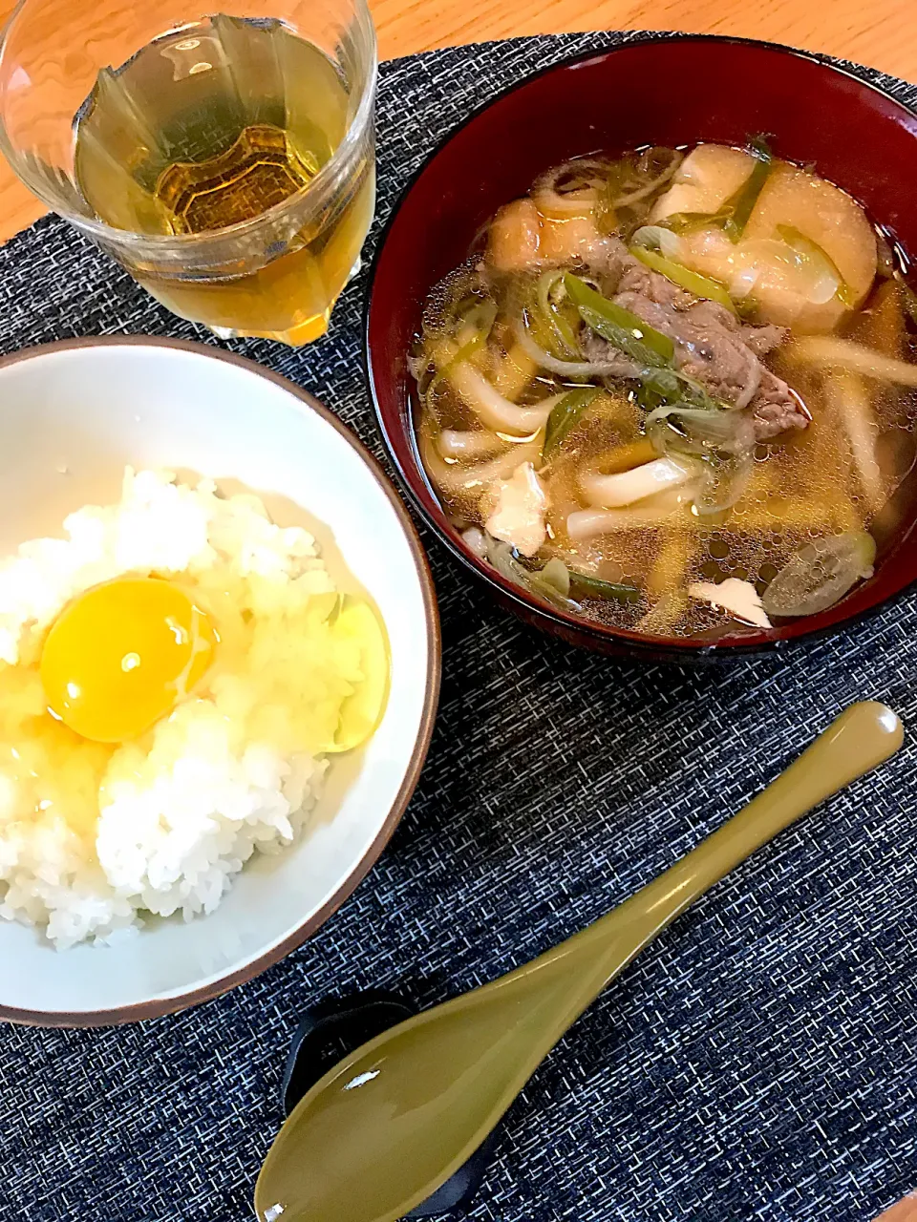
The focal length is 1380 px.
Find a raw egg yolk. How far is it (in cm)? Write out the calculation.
Location: (123, 657)
Opposite edges: (53, 712), (192, 602)
Span in the image = sqrt((192 - 53)^2 + (712 - 602)^2) = 177 px
Real span: about 3.7 cm
Distance = focal length * real span / span in the image = 1380 * 3.7 / 177 = 28.8 cm
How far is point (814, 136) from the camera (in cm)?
29.6
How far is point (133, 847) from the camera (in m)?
0.269
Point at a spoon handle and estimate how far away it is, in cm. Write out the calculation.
Location: (725, 851)
Opposite edges: (567, 979), (890, 711)
Span in the image = sqrt((890 - 567)^2 + (979 - 711)^2) = 420 px
Real span: about 8.2 cm
Distance = focal length * real span / span in the image = 1380 * 8.2 / 420 = 26.9 cm
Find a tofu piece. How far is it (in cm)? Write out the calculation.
Location: (519, 510)
Opposite edges: (520, 463), (521, 555)
Span in the image = sqrt((521 - 520)^2 + (555 - 463)^2) = 92 px
Real span: about 1.9 cm
Distance = focal length * real span / span in the image = 1380 * 1.9 / 92 = 28.5 cm
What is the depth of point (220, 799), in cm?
26.6
